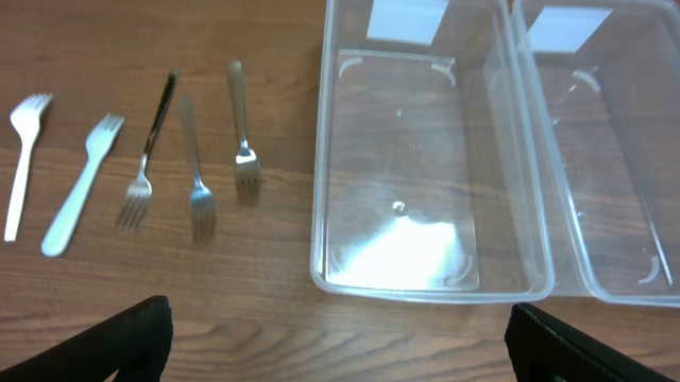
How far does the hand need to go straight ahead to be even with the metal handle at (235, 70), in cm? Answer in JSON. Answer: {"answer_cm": 36.8}
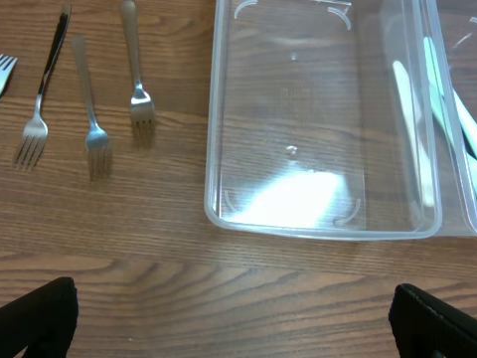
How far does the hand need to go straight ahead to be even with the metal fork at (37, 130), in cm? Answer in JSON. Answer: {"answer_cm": 25.2}
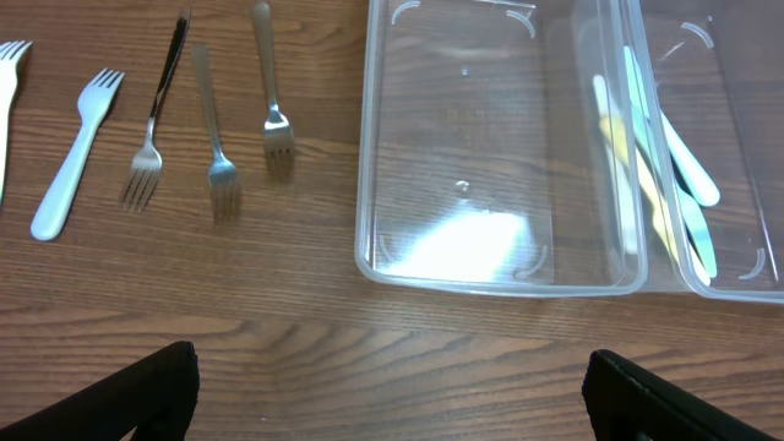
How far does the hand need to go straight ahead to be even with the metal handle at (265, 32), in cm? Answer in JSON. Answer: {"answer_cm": 34.7}
